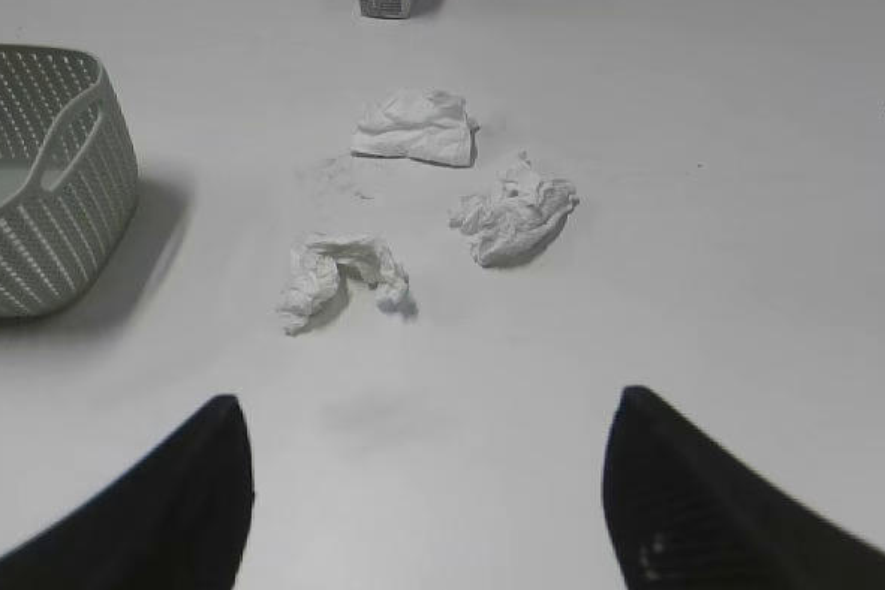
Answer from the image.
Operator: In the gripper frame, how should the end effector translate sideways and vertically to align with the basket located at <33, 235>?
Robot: Left by 19.1 centimetres, down by 4.9 centimetres
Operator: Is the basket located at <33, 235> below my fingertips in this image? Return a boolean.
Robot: False
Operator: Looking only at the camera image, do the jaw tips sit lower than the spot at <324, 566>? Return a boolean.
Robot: False
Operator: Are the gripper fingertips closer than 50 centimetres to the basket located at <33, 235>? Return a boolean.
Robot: True
